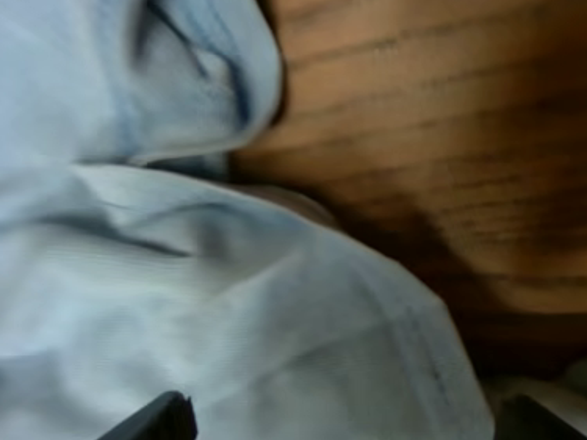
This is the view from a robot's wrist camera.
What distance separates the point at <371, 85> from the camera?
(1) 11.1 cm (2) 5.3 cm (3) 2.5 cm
1
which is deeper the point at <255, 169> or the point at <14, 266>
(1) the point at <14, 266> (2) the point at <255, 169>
1
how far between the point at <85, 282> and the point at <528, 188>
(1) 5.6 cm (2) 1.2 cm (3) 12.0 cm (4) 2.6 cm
3
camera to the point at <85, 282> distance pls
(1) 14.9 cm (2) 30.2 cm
1
